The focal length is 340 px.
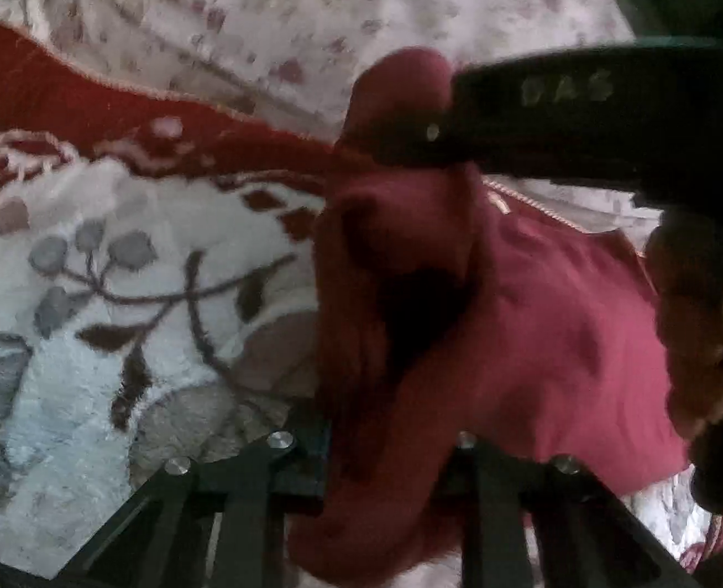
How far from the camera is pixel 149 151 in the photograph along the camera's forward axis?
0.184 meters

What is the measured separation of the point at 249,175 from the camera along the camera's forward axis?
21.0 centimetres

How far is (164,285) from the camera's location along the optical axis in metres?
0.137

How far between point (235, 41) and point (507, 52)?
265 millimetres

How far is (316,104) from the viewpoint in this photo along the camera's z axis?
0.897 ft

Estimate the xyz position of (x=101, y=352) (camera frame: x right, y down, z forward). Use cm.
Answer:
(-10.8, 2.5, 10.9)

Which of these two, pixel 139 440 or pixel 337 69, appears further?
pixel 337 69

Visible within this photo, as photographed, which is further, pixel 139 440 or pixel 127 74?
pixel 127 74

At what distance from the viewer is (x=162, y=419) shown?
10.6 cm

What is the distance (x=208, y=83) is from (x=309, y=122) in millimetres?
108

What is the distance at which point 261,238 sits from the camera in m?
0.177

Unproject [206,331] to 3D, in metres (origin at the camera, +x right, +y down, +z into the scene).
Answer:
(-0.066, 0.016, 0.133)

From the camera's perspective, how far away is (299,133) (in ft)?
0.938

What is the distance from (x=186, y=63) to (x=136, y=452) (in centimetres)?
31.3

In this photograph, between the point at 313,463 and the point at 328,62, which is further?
the point at 328,62

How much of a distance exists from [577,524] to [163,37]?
0.402 meters

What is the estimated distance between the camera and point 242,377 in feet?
0.419
